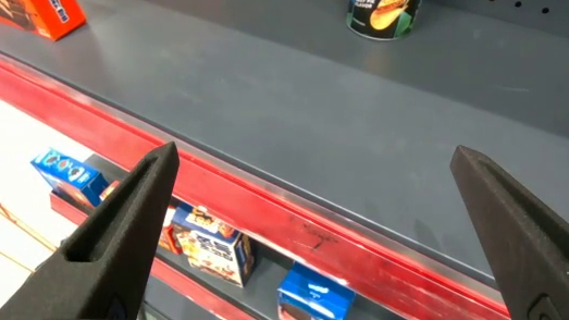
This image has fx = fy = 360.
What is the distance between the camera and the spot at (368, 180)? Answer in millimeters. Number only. 263
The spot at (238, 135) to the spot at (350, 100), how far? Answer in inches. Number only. 4.1
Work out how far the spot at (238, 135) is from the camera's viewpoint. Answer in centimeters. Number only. 28.3
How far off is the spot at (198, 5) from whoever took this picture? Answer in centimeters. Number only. 39.8
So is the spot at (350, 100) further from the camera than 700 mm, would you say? Nope.
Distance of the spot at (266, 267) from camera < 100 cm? Yep.
